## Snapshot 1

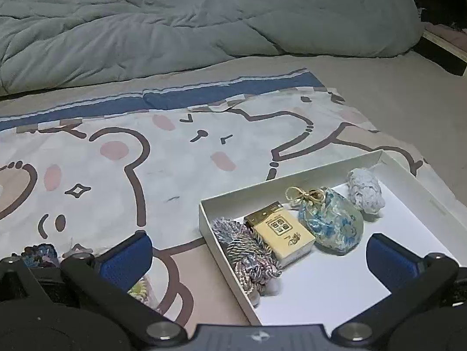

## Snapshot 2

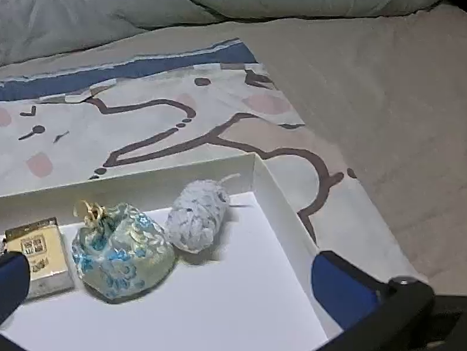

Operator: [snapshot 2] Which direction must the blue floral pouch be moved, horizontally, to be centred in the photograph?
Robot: right
